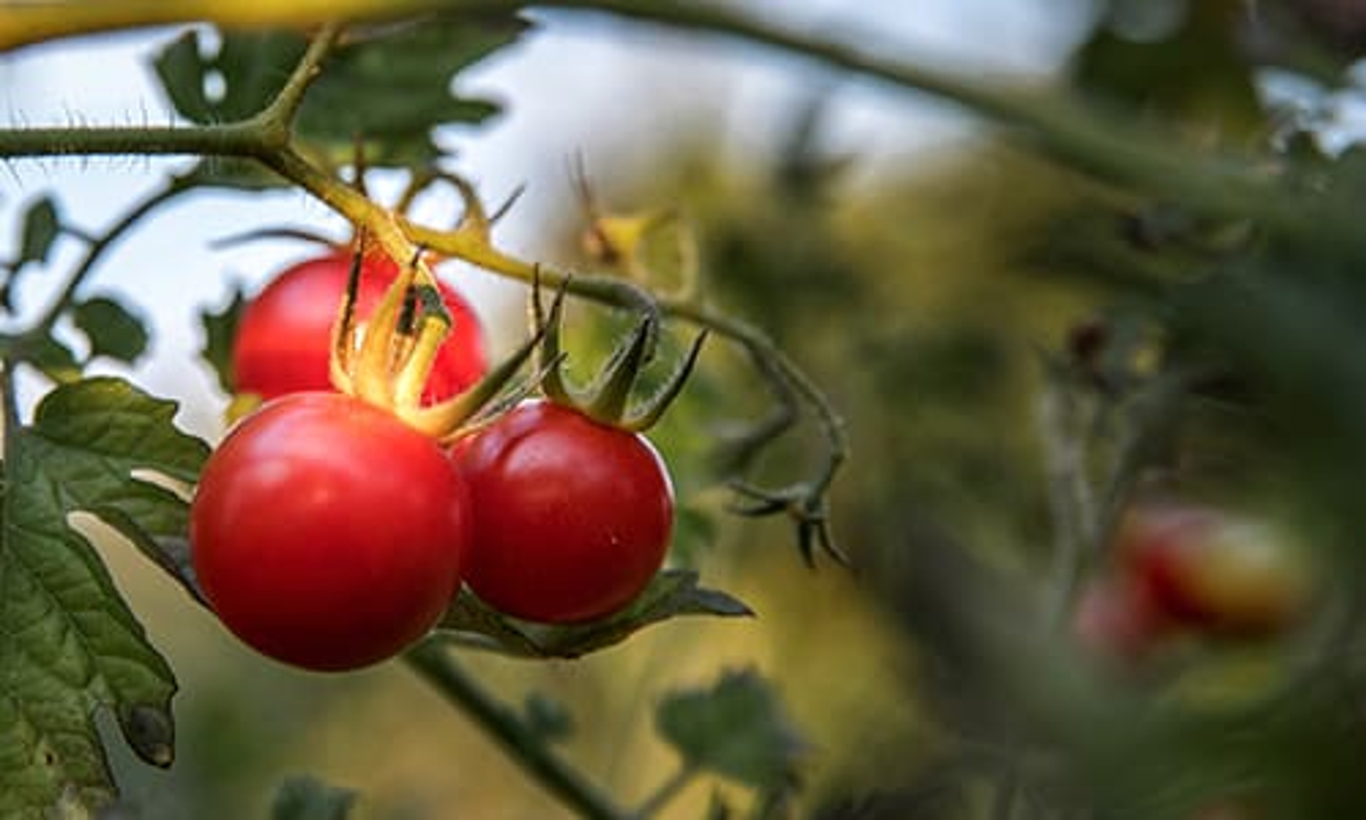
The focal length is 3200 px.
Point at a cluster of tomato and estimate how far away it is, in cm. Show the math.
Pixel: (405, 498)
Opposite edges: (208, 460), (667, 542)
Apparent span = √((667 - 208)² + (542 - 460)²) = 466 px
Real span ≈ 4.9 cm
Distance from the camera = focal length · real span / apparent span = 3200 · 4.9 / 466 = 33.6 cm
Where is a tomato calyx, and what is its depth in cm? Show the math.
Pixel: (411, 353)
Opposite edges: (342, 302), (484, 405)
Apparent span = √((484 - 342)² + (405 - 302)²) = 175 px
Real span ≈ 1.9 cm
Distance from the camera = focal length · real span / apparent span = 3200 · 1.9 / 175 = 34.7 cm
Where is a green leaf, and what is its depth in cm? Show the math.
Pixel: (345, 88)
Opposite edges: (168, 94), (523, 28)
Apparent span = √((523 - 168)² + (94 - 28)²) = 361 px
Real span ≈ 4.9 cm
Distance from the camera = focal length · real span / apparent span = 3200 · 4.9 / 361 = 43.4 cm
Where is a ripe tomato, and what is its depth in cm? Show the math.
Pixel: (329, 531)
Opposite edges: (200, 482), (457, 583)
Apparent span = √((457 - 200)² + (583 - 482)²) = 276 px
Real span ≈ 2.8 cm
Distance from the camera = focal length · real span / apparent span = 3200 · 2.8 / 276 = 32.5 cm
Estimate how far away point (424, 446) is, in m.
0.338
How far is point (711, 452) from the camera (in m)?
0.466
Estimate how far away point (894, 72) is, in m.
0.390
